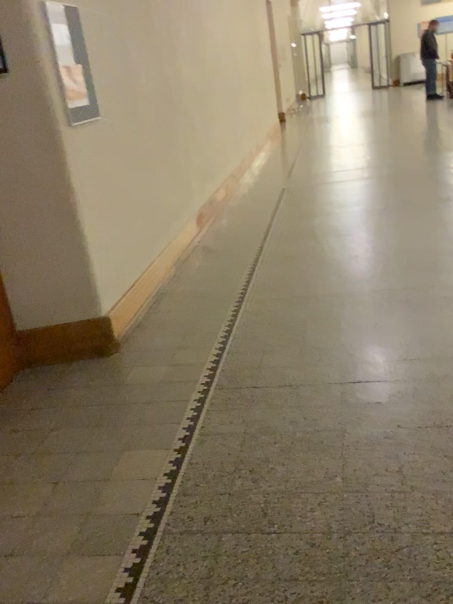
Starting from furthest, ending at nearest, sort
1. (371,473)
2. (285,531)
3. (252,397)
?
(252,397) → (371,473) → (285,531)

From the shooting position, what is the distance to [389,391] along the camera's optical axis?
9.14ft

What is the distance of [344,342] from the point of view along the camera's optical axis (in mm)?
3313

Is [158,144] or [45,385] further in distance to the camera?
[158,144]

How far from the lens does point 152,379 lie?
3.25 m

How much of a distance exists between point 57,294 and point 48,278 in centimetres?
10

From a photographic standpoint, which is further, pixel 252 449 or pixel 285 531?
pixel 252 449

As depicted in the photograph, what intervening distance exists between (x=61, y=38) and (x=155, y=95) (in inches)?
60.9

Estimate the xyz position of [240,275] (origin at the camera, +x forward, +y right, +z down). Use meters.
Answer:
(4.58, 0.10, -0.19)

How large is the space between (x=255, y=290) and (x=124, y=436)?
5.74 feet

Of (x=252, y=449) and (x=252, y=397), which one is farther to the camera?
(x=252, y=397)

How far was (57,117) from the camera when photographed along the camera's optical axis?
3.27 m

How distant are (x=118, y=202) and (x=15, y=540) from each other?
7.89 feet

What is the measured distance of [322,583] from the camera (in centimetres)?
182

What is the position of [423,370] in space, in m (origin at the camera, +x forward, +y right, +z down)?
(2.92, 0.89, 0.31)

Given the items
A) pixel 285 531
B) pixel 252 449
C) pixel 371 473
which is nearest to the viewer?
pixel 285 531

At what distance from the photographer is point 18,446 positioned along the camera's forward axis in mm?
2796

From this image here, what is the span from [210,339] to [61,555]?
1709 millimetres

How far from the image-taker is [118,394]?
3134 millimetres

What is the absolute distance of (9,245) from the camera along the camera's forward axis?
3.43 metres

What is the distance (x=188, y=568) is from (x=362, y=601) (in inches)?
20.8

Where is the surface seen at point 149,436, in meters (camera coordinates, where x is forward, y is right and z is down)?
(2.72, -0.33, 0.57)

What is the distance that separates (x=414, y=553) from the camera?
1.87 metres
